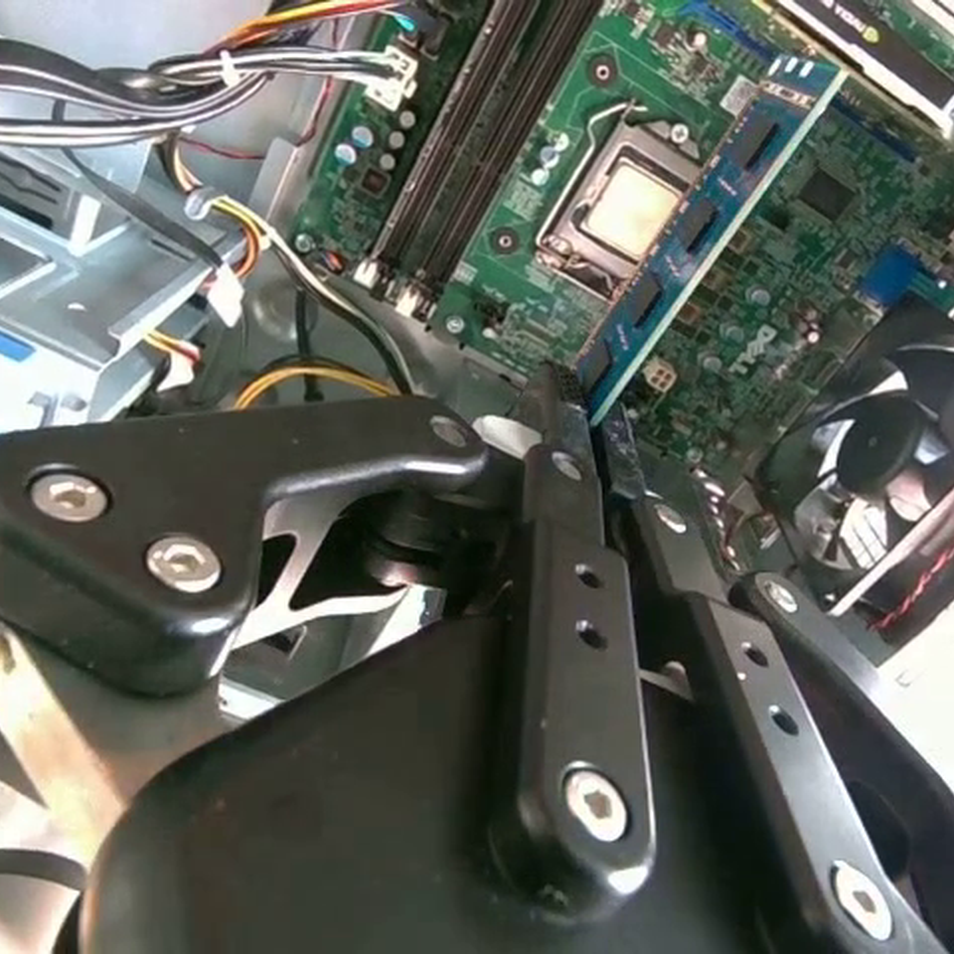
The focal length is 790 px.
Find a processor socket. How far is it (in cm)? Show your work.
Pixel: (621, 197)
Edge pixels: (568, 277), (667, 126)
Span in the image = √((667 − 568)² + (277 − 126)²) = 181 px
True span ≈ 7.0 cm
Distance from the camera = focal length × true span ÷ span in the image = 790 × 7.0 ÷ 181 = 30.6 cm
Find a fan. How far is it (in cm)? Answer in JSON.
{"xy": [889, 438], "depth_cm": 26.5}
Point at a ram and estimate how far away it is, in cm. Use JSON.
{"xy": [714, 197], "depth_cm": 14.9}
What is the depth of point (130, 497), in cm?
7.9
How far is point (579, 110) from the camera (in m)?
0.306
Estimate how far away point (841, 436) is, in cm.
29.6
